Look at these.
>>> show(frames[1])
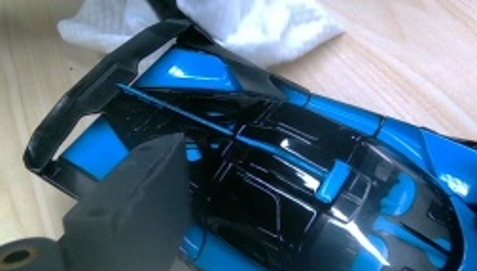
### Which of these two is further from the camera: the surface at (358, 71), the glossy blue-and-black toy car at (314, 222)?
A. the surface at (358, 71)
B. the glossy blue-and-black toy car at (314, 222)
A

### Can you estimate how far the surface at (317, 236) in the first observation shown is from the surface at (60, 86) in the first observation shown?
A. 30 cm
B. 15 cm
B

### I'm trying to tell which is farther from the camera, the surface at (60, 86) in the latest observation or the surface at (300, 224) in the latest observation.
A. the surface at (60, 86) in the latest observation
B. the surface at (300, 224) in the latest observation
A

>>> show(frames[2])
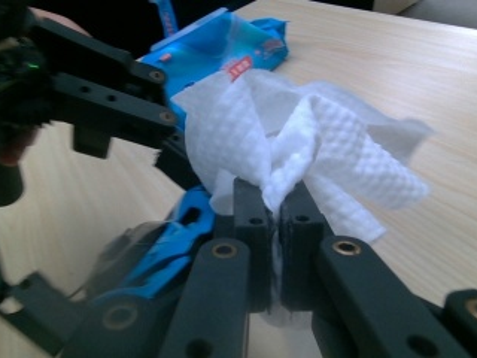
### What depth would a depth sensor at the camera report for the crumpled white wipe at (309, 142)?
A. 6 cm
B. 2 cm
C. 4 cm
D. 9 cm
D

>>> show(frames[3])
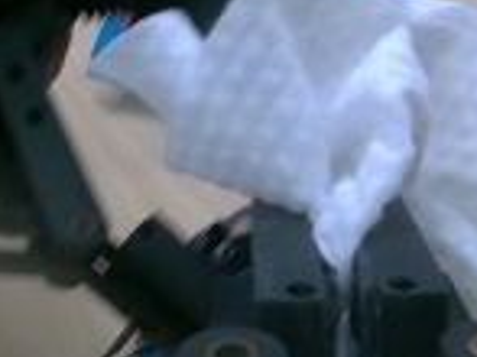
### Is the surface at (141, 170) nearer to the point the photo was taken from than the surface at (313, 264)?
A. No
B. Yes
A

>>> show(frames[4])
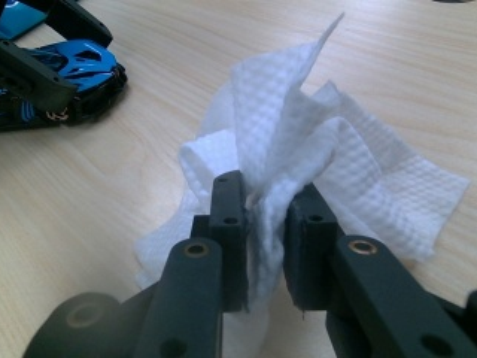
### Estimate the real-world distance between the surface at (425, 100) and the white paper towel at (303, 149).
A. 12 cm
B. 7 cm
A

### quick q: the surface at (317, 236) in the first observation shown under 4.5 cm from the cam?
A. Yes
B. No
B

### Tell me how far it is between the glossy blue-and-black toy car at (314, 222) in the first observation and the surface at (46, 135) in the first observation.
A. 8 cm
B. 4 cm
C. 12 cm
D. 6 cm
A

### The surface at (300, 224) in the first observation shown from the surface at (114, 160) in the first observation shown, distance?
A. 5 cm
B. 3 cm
A

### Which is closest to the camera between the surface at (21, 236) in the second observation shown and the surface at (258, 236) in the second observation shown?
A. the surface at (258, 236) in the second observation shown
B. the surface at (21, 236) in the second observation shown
A

